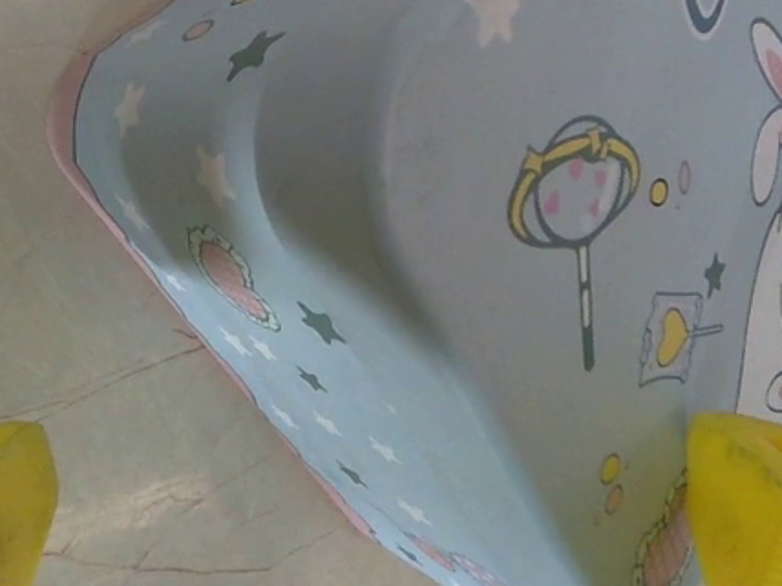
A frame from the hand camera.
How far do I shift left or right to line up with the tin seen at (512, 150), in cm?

Right: 1.3 cm.

